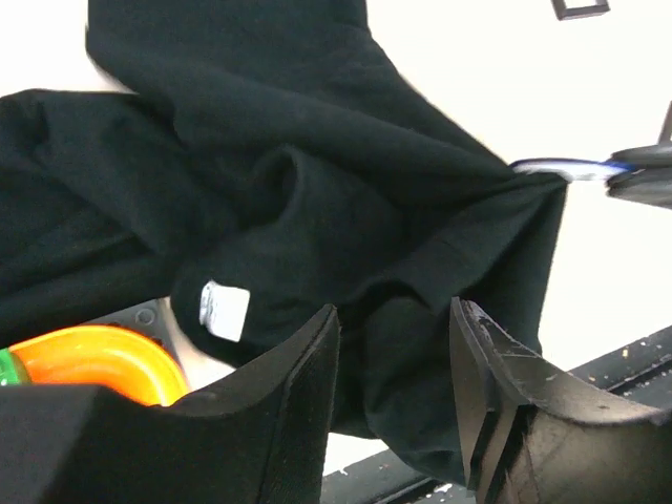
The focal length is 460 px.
Project the fingertip-to-black cloth garment at (275, 177) vector onto the approach axis: how long is it?
120mm
Please say if the black cloth garment at (275, 177) is on the left or right of the tool.
left
Question for the scene: gripper goes 40mm ahead in its facing direction — is the white label at (223, 299) still beyond it?
yes
How far do the fingertips need to slide left or right to match up with the white label at (223, 299)?
100mm to the left
